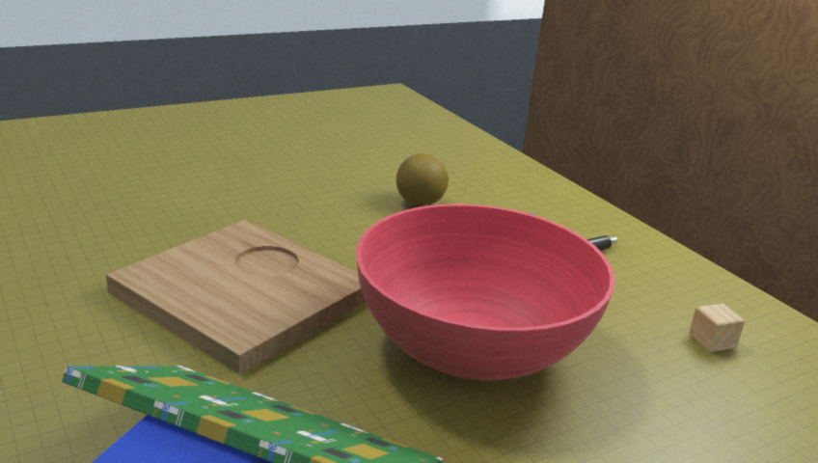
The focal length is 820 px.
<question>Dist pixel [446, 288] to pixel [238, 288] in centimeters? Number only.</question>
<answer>15.2</answer>
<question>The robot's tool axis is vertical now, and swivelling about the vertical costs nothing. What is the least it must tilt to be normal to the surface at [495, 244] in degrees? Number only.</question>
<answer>68</answer>
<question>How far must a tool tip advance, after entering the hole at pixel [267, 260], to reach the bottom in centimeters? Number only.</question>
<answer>0.4</answer>
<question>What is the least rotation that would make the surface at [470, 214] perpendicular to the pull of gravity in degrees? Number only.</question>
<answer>83</answer>
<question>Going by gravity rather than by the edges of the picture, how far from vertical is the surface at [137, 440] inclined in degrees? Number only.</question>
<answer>90</answer>
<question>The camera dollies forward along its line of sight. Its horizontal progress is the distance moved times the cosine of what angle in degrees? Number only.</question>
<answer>27</answer>
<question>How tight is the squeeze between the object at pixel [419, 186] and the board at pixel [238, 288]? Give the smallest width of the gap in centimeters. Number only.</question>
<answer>13.7</answer>
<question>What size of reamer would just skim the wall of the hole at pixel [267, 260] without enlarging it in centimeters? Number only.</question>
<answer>4.8</answer>
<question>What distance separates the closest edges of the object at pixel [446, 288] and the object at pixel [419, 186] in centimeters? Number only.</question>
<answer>12.8</answer>
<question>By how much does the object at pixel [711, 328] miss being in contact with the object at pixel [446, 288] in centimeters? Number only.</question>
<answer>8.8</answer>
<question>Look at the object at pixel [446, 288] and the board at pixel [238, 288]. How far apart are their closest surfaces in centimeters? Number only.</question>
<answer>2.3</answer>
